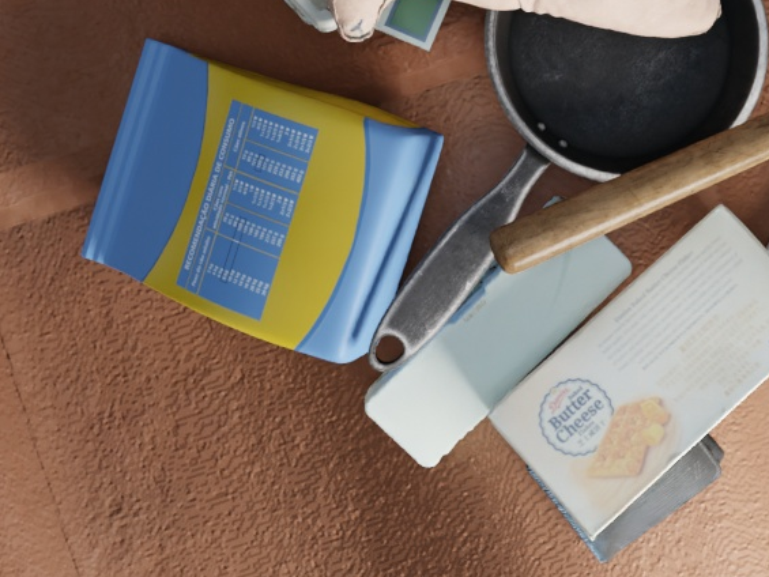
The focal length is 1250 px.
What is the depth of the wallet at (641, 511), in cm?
86.0
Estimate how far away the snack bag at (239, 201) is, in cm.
81.2
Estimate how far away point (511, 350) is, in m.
0.810
